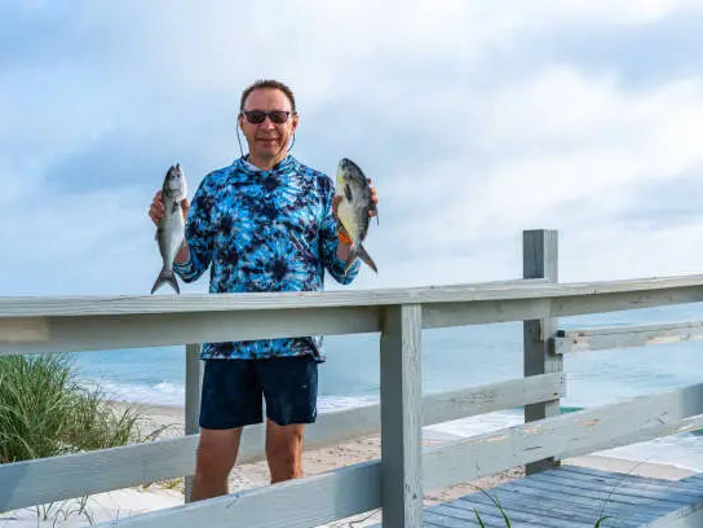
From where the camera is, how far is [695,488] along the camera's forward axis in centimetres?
488

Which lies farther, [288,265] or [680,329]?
[680,329]

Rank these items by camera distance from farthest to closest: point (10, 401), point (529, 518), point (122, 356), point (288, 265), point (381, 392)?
point (122, 356)
point (10, 401)
point (529, 518)
point (288, 265)
point (381, 392)

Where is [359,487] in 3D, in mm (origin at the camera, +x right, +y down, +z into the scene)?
(27, 717, 2723)

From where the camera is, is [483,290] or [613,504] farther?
[613,504]

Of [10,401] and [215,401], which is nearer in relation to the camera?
[215,401]

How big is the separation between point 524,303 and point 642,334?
3.41m

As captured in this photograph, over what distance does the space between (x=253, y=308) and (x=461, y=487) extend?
6.73m

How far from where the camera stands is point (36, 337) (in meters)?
2.00

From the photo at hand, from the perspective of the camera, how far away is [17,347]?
6.46 ft

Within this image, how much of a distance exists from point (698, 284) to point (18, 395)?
475 centimetres

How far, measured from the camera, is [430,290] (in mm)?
2787

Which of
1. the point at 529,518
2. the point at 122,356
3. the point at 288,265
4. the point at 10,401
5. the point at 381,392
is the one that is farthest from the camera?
the point at 122,356

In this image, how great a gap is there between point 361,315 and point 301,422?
86 cm

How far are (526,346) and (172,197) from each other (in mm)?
3385

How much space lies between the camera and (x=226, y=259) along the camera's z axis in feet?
11.2

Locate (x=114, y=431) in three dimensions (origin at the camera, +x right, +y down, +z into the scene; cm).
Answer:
(-197, 139, 702)

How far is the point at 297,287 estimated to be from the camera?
132 inches

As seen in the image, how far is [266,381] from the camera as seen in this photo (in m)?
3.32

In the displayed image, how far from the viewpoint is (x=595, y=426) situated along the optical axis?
3775 mm

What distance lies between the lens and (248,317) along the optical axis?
2.40m

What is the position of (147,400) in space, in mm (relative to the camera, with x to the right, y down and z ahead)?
(-4560, 3054, 18908)

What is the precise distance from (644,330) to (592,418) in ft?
9.53
